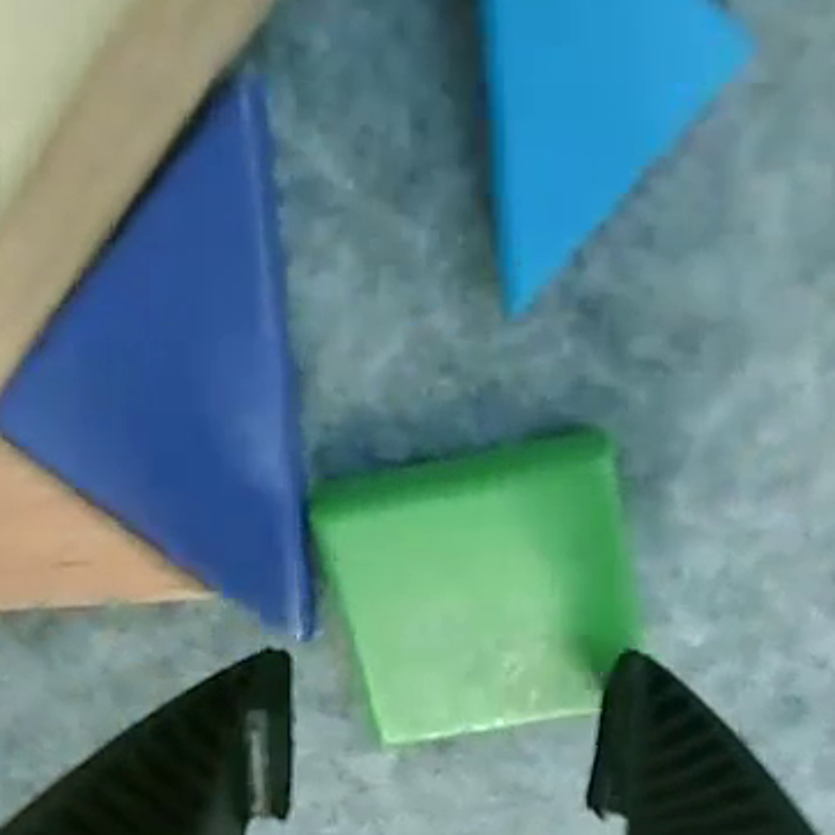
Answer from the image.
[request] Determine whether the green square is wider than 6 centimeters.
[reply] No
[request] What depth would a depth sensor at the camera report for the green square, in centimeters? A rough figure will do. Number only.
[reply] 12
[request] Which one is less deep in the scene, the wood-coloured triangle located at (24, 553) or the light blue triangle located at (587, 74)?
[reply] light blue triangle
